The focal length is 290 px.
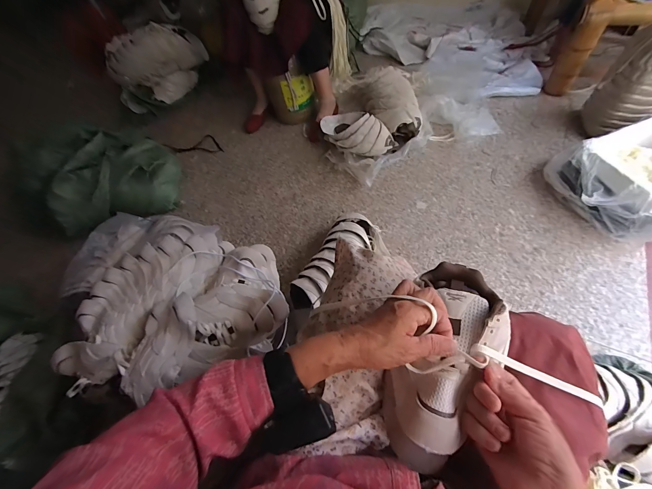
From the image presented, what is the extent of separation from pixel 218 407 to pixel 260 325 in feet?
1.047

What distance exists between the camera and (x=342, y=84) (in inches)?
53.55

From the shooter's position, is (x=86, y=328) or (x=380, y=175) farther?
(x=380, y=175)

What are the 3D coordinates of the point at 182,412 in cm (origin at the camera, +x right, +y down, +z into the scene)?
(-13.1, 15.3, 26.9)

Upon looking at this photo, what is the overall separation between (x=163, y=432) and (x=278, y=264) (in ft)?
2.285

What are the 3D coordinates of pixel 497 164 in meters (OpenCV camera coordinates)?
(0.626, -0.292, 1.073)

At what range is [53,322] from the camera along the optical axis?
69.1 centimetres

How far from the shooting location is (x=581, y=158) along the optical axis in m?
0.857

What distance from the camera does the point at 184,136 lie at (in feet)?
4.113

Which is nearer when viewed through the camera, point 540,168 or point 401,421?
point 401,421

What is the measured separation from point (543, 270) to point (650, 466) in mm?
461

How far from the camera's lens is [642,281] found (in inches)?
31.41

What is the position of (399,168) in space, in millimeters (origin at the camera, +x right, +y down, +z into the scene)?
(276, -285, 1104)

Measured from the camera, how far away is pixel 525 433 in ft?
0.867

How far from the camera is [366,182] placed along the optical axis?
3.423 feet

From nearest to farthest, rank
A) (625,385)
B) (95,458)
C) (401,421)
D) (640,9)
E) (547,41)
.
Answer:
(95,458), (401,421), (625,385), (640,9), (547,41)

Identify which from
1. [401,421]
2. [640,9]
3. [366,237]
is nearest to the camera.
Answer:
[401,421]

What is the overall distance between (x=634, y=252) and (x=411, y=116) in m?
0.782

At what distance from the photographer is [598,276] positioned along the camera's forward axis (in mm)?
809

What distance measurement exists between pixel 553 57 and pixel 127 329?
1.973 m

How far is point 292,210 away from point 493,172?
2.407 feet

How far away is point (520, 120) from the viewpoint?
1172 millimetres

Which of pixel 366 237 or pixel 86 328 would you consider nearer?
pixel 86 328
